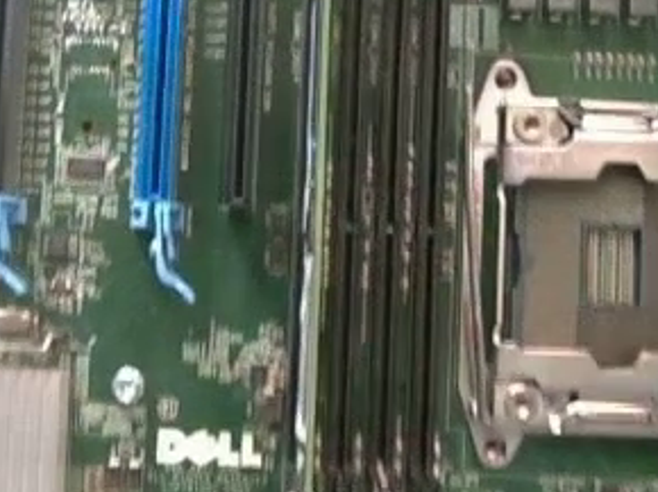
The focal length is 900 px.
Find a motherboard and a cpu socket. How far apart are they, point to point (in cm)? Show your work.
Motherboard: pixel (398, 123), depth ~ 22.8 cm
Cpu socket: pixel (616, 264), depth ~ 22.7 cm
Offset in the image plane ~ 6.6 cm
Depth offset = 22.8 - 22.7 = 0.1 cm
Distance = sqrt(offset in the image plane**2 + depth offset**2) = sqrt(6.6**2 + 0.1**2) = 6.6 cm
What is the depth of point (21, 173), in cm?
23.0
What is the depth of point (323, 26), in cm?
22.4
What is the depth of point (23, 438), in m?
0.22
